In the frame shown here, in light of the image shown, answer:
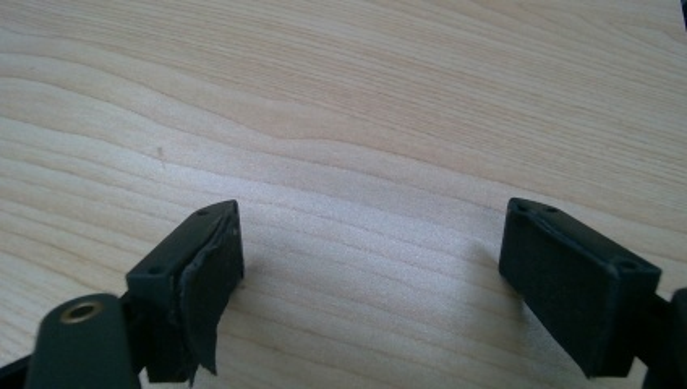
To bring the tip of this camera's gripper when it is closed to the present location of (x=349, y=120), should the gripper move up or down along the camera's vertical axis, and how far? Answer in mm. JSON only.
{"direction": "up", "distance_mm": 34}

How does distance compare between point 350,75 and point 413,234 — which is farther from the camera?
point 350,75

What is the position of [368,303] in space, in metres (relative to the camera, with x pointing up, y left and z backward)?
(-0.031, -0.007, -0.099)

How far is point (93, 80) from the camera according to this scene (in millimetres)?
141

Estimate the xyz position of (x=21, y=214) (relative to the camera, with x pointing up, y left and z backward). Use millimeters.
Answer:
(-7, 103, -112)

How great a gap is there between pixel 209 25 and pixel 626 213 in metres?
0.177

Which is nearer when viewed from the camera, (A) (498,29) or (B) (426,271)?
(B) (426,271)

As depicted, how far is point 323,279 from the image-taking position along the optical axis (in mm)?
103

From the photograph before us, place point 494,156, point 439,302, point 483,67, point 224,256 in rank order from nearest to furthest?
1. point 224,256
2. point 439,302
3. point 494,156
4. point 483,67

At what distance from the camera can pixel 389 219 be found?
11.2 cm

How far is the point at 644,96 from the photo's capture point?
136mm

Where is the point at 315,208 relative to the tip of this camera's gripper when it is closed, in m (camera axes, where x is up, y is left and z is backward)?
(0.002, 0.018, -0.001)

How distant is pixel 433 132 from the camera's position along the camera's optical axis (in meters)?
0.128

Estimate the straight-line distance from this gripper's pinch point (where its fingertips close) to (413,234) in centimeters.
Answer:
1.5

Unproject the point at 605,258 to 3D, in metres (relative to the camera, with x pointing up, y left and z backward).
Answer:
(-0.011, -0.045, -0.061)

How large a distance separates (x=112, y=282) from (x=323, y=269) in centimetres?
6.2

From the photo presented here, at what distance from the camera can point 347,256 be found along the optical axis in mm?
106

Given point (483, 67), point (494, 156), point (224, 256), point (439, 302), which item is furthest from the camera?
point (483, 67)

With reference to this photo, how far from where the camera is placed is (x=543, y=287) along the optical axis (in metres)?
0.075

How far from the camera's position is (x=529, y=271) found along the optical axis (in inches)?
3.10

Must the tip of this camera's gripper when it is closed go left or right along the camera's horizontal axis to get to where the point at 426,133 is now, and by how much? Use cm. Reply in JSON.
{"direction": "right", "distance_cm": 2.2}

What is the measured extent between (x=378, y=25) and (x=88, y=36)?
128 millimetres

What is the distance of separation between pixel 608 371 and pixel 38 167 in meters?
0.169

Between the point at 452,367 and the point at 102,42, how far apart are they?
183 millimetres

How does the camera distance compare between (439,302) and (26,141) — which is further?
(26,141)

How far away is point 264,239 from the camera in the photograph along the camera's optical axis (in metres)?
0.109

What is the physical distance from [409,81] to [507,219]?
76mm
